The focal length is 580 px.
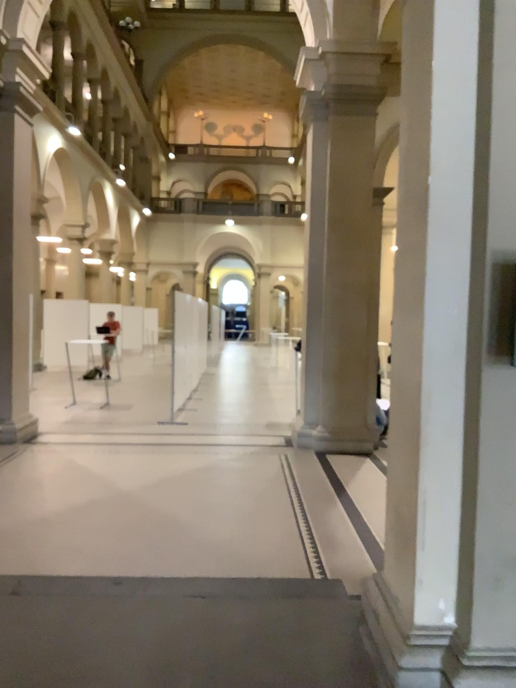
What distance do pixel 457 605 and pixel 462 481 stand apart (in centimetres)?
50

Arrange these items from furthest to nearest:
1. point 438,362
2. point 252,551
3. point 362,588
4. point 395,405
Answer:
point 252,551 > point 362,588 > point 395,405 > point 438,362

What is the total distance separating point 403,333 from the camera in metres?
2.72

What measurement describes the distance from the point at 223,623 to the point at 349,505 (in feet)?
6.86

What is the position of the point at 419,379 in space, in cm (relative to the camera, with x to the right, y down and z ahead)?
(68, 18, 241)

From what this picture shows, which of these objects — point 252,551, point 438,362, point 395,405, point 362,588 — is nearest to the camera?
point 438,362

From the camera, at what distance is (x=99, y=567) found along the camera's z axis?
3512mm

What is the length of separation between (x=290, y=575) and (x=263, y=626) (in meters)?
0.59

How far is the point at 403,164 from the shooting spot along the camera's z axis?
2.84 meters

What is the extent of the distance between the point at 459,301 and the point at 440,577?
1.16 metres

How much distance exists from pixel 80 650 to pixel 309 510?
7.58 feet

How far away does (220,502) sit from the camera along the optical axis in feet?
15.7

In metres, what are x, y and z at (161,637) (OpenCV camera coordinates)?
(-0.46, 1.45, 2.80)

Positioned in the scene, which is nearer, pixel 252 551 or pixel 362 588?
pixel 362 588

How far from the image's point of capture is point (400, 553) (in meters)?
2.68

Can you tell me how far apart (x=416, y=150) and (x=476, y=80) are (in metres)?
0.36

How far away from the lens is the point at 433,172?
237 centimetres

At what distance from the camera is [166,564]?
357 cm

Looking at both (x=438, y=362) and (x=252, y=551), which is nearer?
(x=438, y=362)

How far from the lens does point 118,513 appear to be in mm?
4434

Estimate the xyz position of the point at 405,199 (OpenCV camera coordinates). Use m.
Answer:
(0.71, -0.65, 2.75)

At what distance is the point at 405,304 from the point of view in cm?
265
